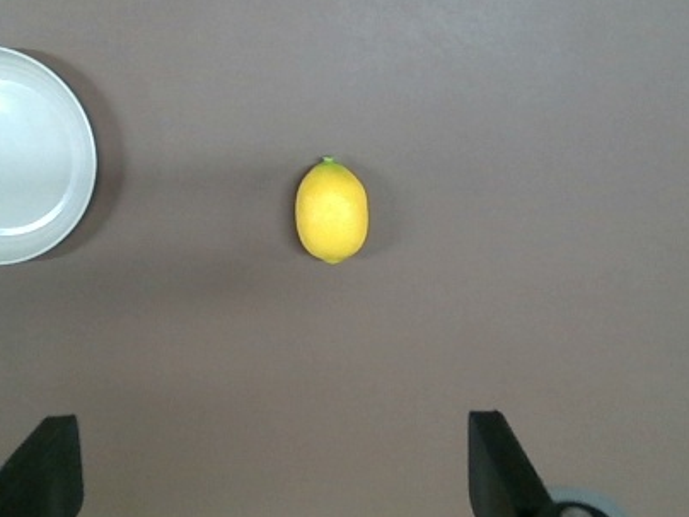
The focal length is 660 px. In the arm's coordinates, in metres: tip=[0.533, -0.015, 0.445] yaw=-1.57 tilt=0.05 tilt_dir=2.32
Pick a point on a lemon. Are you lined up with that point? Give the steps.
Lemon: at (331, 210)
Going straight down, the gripper lands at: (317, 183)
Error right in the picture ≈ 0.011 m
Error up in the picture ≈ -0.021 m
Picture right, in the arm's axes = (cos(yaw), sin(yaw)) = (cos(-1.57), sin(-1.57)) = (0.001, -1.000)
Picture up, in the arm's axes = (-sin(yaw), cos(yaw)) = (1.000, 0.001)
Move = error right × picture right + error up × picture up = 0.011 × (0.001, -1.000) + (-0.021) × (1.000, 0.001) = (-0.021, -0.011) m
Target = tip + move = (0.533, -0.015) + (-0.021, -0.011) = (0.512, -0.026) m
Length of the move = √((-0.021)² + (-0.011)²) = 0.024 m
Lined up (within 0.02 m)? 0.024 ≥ 0.02, so no
